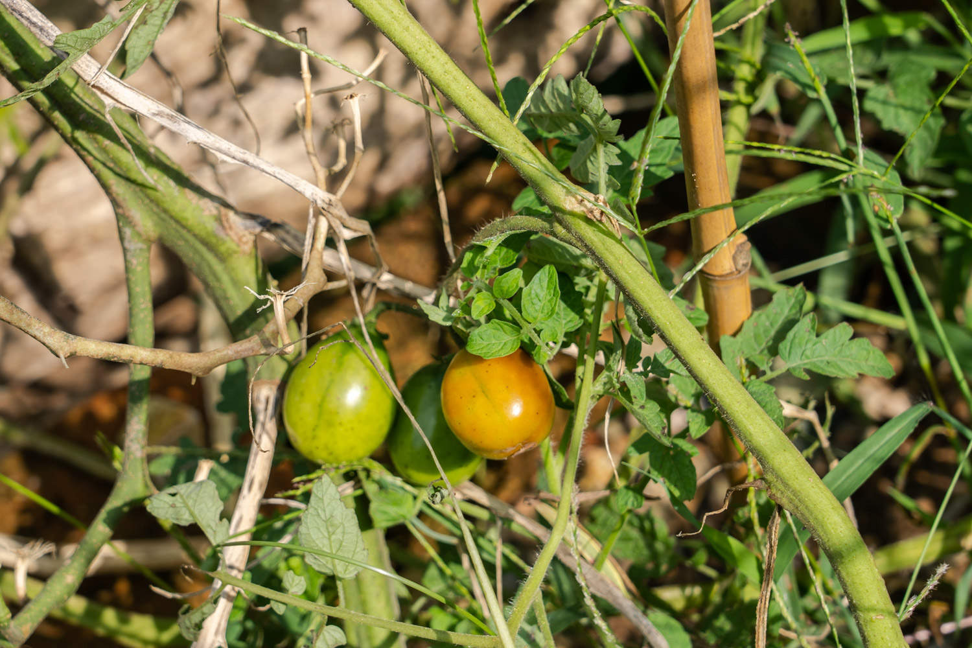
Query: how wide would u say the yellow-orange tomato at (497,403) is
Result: 41 mm.
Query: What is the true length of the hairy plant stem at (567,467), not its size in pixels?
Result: 124 mm.
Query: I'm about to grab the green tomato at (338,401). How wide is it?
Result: 43 mm.
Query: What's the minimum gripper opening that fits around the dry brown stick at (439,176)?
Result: 3 mm.
